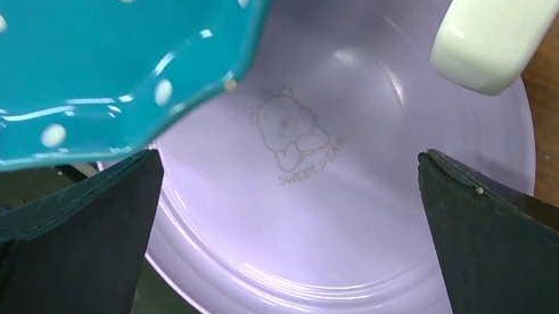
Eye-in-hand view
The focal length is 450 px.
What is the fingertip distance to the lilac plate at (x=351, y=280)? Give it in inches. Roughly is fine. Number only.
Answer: 3
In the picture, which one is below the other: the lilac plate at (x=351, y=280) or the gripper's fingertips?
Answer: the lilac plate at (x=351, y=280)
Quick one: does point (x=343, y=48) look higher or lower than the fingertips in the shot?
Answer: higher
